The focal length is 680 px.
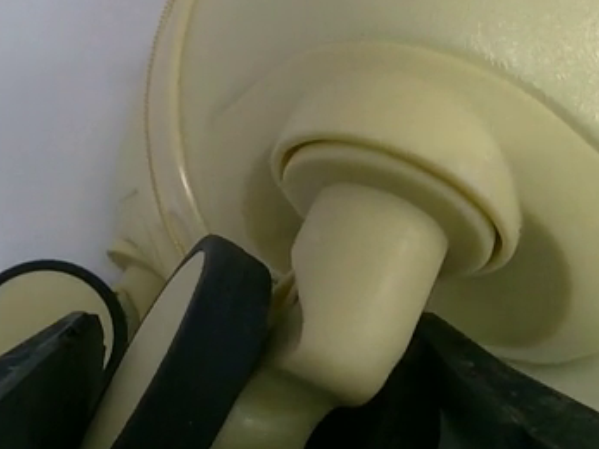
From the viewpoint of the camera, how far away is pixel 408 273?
0.119m

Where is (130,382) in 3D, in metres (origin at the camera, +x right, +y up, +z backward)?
(-0.029, -0.027, -0.114)

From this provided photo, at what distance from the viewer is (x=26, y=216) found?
0.275 meters

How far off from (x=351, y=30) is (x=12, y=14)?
0.204 meters

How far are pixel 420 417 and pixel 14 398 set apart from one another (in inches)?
2.62

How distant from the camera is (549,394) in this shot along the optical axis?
97 millimetres

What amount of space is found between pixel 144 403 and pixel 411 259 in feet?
0.169

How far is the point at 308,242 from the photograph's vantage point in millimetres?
123

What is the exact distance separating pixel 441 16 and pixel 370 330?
0.059 meters

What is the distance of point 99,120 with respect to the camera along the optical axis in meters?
0.295

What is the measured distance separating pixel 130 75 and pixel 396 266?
221 millimetres

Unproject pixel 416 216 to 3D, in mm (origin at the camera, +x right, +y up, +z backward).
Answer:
(21, 1, -124)

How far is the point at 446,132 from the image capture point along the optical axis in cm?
12.2

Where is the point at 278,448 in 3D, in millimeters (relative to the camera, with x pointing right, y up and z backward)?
(-4, -38, -115)

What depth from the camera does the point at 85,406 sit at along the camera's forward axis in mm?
134

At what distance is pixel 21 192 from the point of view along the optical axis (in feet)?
0.903

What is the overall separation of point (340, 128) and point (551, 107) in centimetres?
3.8

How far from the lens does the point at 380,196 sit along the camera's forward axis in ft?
0.408
